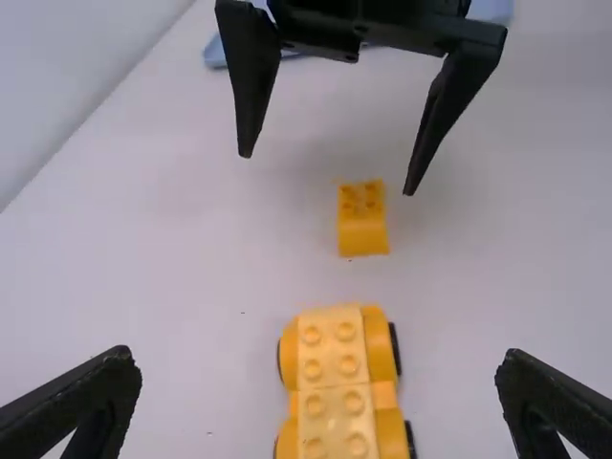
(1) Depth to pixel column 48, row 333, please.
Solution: approx. 26.9cm
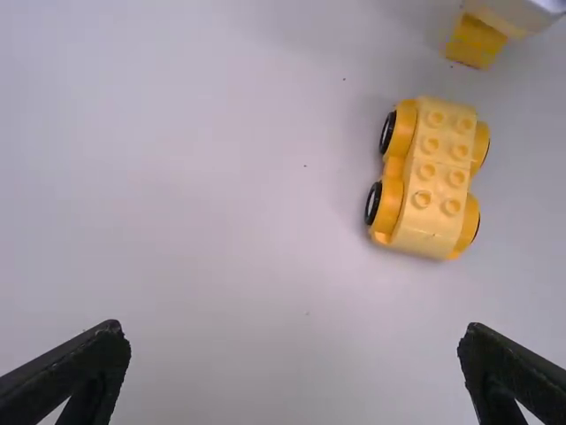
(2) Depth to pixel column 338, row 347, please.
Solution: approx. 20.7cm
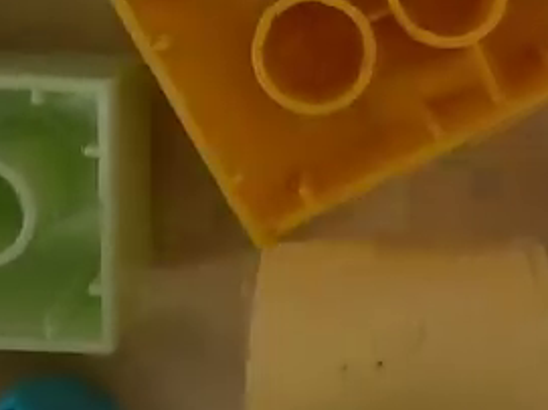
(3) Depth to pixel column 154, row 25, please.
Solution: approx. 8.6cm
